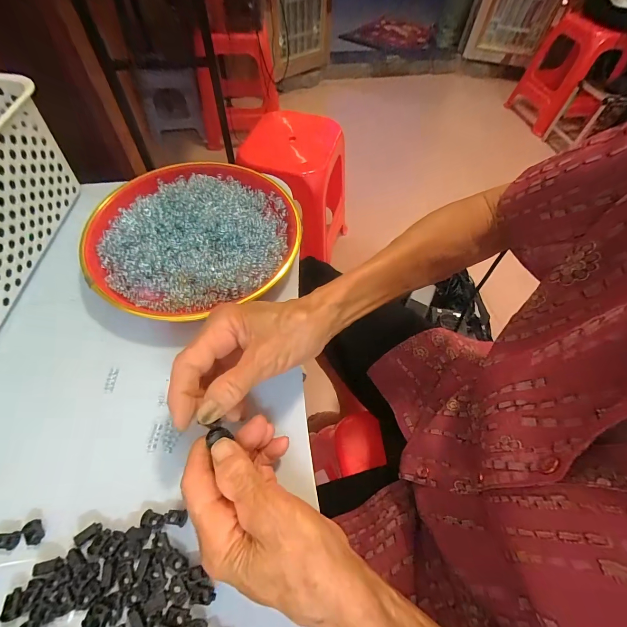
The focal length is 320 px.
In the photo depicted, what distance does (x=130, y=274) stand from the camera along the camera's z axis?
316mm

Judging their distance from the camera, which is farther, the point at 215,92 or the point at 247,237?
the point at 215,92

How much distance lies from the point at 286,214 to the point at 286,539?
0.997 ft

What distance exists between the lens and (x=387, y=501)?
0.344 m

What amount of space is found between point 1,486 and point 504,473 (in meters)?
0.398

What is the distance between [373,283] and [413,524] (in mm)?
251

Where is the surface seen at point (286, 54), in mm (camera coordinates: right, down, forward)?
(-173, -1640, 1999)

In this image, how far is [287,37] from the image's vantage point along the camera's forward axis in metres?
1.962

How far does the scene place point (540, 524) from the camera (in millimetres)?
188

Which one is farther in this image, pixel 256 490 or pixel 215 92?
pixel 215 92

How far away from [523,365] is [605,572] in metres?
0.118

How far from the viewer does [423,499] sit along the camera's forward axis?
0.298 meters

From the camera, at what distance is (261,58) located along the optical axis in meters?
1.737

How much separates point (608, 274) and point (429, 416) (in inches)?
8.51

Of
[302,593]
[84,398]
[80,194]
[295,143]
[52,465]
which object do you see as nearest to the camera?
[302,593]

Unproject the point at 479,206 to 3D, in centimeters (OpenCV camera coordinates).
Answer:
(16.2, -10.4, 30.7)

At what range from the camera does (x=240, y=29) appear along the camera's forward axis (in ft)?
4.987

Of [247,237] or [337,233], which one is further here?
[337,233]

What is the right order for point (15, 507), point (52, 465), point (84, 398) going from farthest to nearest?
1. point (84, 398)
2. point (52, 465)
3. point (15, 507)

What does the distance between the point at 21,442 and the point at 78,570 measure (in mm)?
148

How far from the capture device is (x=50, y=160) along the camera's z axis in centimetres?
34.0

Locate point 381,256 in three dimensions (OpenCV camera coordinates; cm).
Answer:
(6.0, -5.1, 27.9)

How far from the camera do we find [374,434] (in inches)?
18.28
